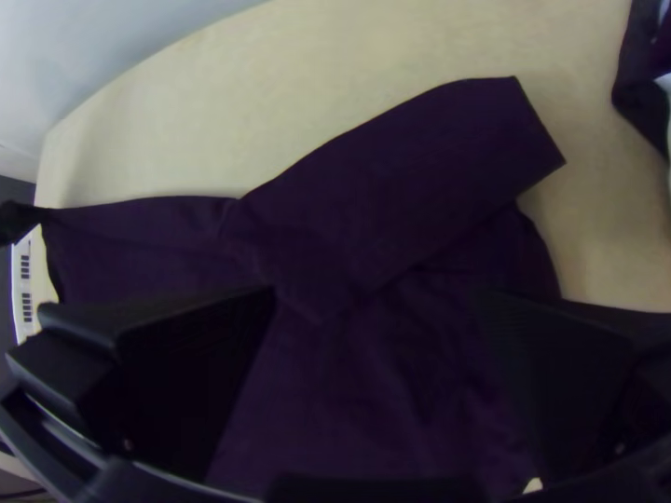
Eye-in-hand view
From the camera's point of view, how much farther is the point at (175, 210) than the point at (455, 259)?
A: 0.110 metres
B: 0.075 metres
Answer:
B
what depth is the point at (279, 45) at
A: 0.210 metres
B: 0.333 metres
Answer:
A
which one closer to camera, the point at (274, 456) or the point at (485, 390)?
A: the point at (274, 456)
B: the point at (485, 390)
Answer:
B
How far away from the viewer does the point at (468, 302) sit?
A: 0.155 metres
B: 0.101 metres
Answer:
A
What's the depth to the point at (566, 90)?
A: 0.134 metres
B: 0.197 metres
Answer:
A
